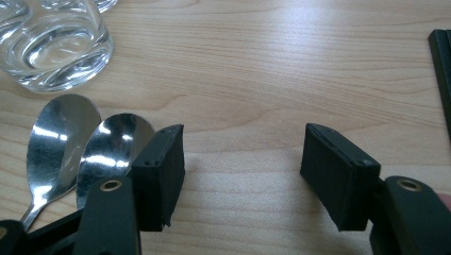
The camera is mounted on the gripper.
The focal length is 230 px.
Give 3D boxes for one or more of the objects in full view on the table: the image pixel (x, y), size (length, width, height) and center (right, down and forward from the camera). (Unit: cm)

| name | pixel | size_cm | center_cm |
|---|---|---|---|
| black plastic object | [343, 176] | [4.2, 1.4, 3.2] | [4.2, 1.7, 9.0] |
| silver metal spoon | [60, 135] | [5.8, 2.5, 2.1] | [-7.8, 1.5, 10.5] |

